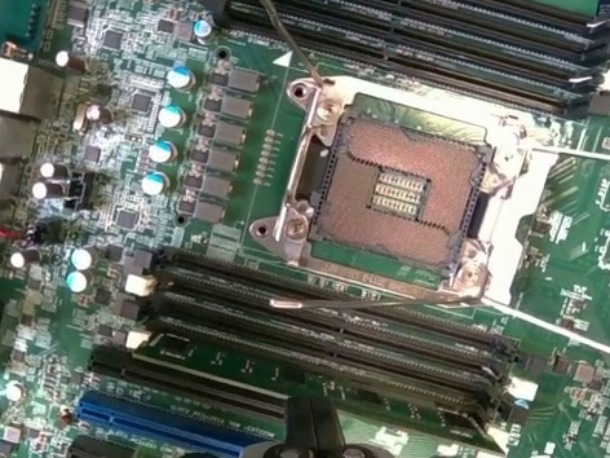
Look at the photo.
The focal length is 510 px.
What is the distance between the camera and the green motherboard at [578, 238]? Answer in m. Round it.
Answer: 0.21 m
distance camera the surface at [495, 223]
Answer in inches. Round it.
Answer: 8 in
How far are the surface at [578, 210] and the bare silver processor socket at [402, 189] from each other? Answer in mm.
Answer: 69 mm
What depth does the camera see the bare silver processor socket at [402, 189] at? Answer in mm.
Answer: 202 mm
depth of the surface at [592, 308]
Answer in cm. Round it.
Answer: 21 cm
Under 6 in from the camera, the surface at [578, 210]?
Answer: No
